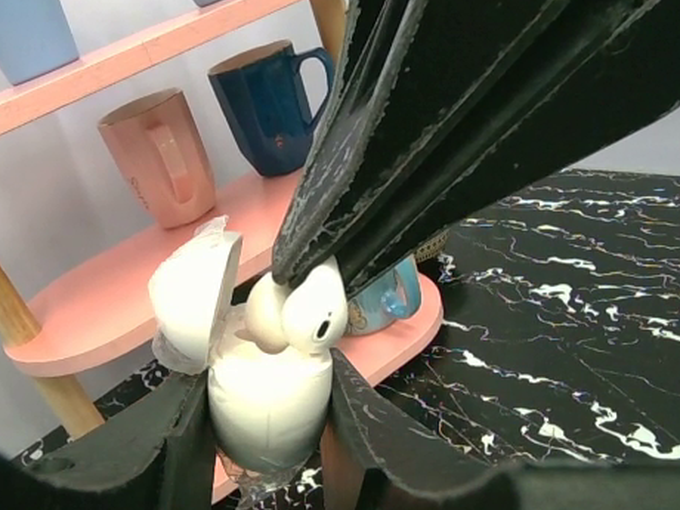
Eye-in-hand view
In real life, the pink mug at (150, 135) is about 11.4 centimetres long.
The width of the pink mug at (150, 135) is 7.5 centimetres.
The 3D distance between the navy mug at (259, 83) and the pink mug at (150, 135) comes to 11.1 centimetres.
